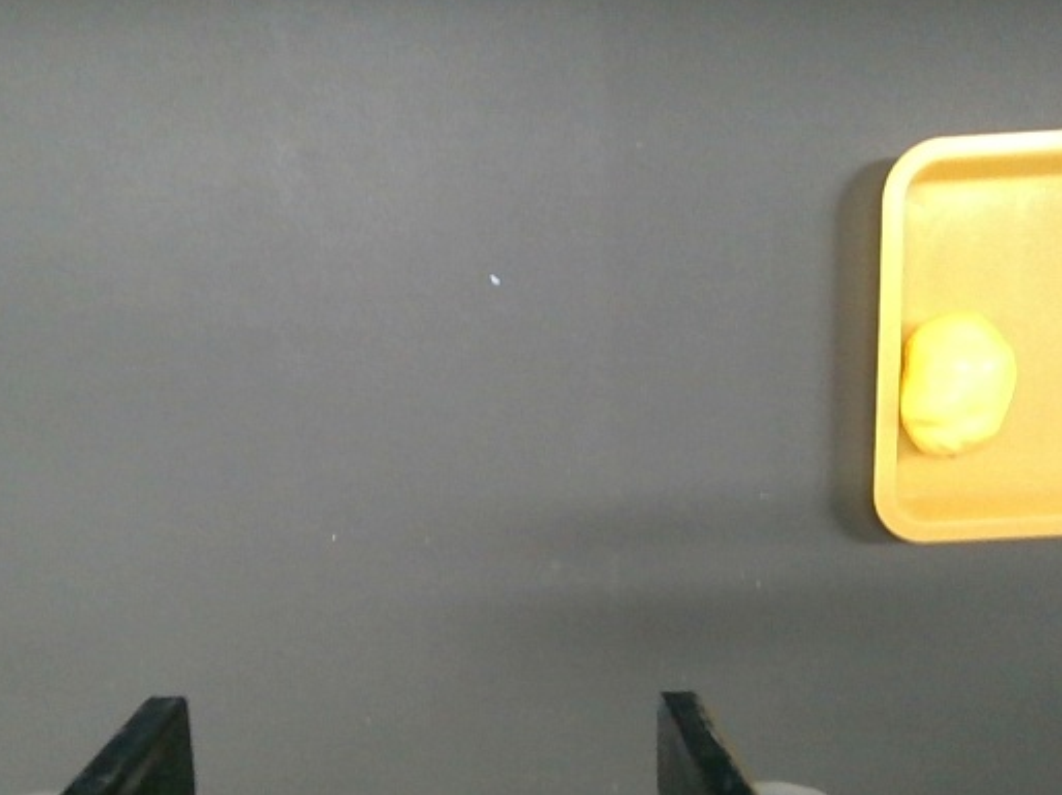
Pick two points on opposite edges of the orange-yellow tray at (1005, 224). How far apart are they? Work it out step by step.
True span ≈ 26.4 cm
Edge pixels: (1003, 135), (1003, 537)
Span in pixels = 537 − 135 = 402 px
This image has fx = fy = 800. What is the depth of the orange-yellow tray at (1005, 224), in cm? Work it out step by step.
Distance = focal length × true span / span in pixels = 800 × 26.4 / 402 = 52.5 cm
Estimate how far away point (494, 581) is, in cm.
58.1
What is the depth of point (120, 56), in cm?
52.3
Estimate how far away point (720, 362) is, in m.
0.55
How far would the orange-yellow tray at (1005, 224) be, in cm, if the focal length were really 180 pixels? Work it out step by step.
Distance = focal length × true span / span in pixels = 180 × 26.4 / 402 = 11.8 cm
